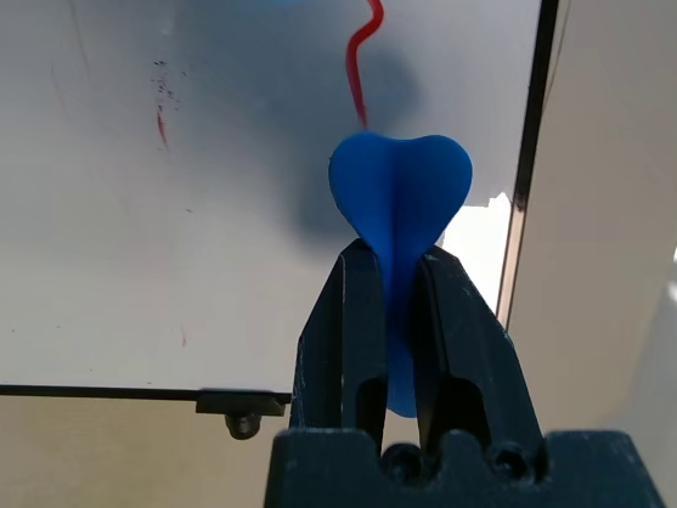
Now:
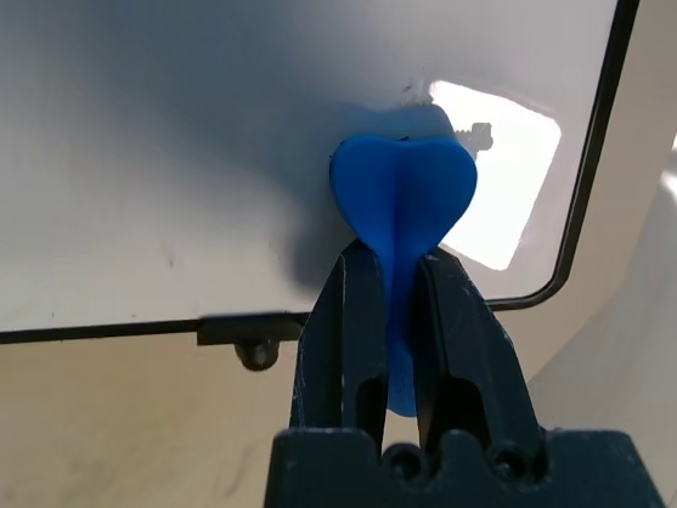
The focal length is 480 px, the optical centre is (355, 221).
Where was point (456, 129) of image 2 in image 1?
hidden
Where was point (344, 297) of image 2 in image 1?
on the gripper
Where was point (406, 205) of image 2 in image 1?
moved
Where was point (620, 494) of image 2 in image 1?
on the gripper
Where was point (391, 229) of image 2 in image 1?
moved
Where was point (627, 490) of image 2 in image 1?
on the gripper
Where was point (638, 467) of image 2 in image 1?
on the gripper
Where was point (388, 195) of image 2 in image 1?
moved
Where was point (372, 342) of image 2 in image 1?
on the gripper
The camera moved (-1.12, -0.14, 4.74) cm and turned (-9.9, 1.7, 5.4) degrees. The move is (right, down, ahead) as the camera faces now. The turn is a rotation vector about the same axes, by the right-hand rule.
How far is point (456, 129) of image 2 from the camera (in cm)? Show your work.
In image 1: hidden, so can't triangulate
Depth ≈ 12.6 cm
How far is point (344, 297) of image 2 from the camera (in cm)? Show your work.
In image 1: it moves with the camera, so can't triangulate
Depth ≈ 9.5 cm
